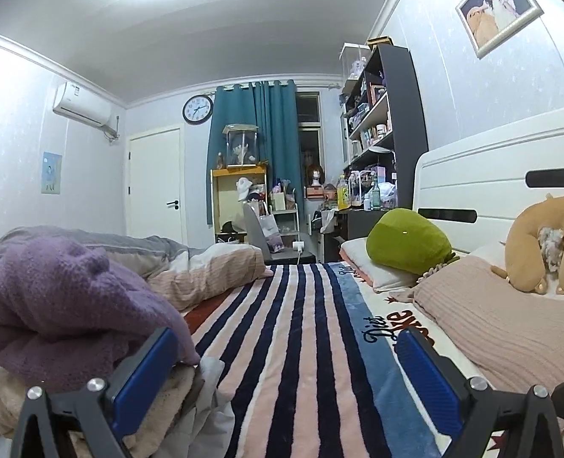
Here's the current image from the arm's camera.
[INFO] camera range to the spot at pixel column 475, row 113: 0.93 meters.
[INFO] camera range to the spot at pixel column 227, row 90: 3.18 meters.
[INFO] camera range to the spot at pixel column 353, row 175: 2.42 meters.
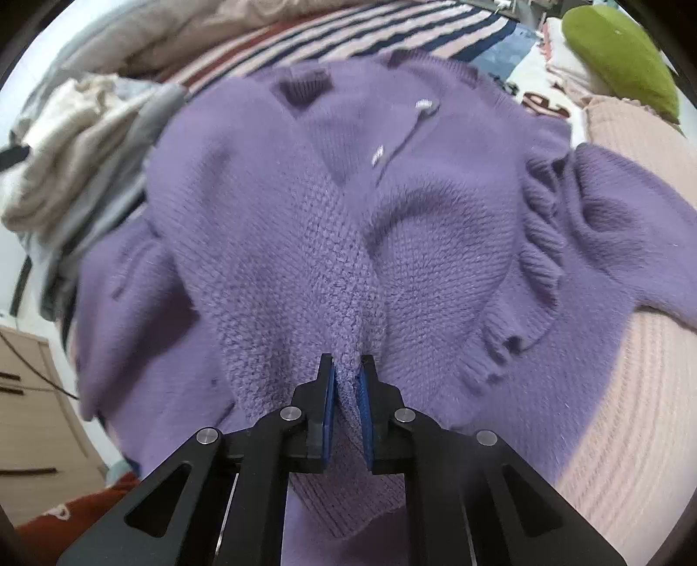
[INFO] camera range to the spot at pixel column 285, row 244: 0.14 meters.
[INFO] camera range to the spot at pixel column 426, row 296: 0.15 meters.
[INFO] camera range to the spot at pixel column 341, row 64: 0.26 meters.
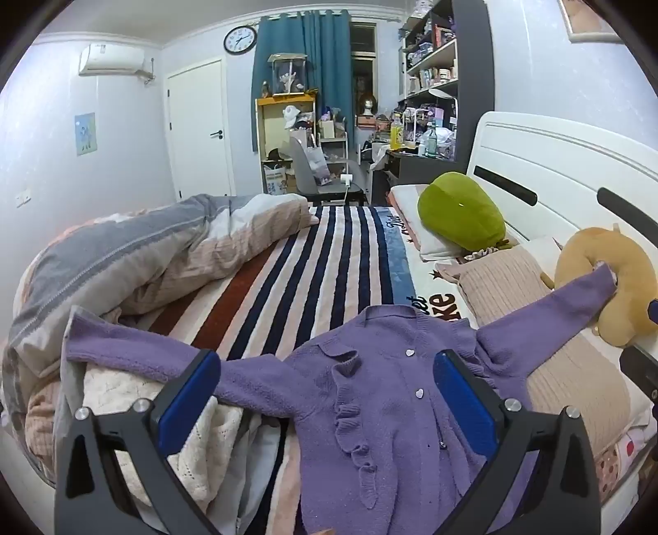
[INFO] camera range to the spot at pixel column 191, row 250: 0.66 meters.
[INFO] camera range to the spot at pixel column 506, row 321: 0.46 meters.
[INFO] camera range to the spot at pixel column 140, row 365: 0.25 meters.
